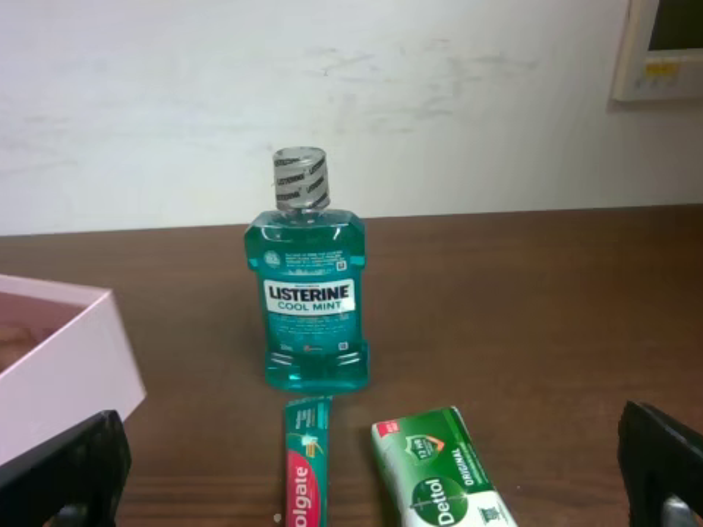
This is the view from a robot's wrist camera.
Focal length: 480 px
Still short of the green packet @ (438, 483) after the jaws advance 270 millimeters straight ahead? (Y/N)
N
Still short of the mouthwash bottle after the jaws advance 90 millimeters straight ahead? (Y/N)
Y
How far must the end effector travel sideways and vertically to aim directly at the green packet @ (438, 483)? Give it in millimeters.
Needs 44 millimeters right and 142 millimeters down to point at the green packet @ (438, 483).
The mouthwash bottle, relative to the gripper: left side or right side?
For the mouthwash bottle, it's left.
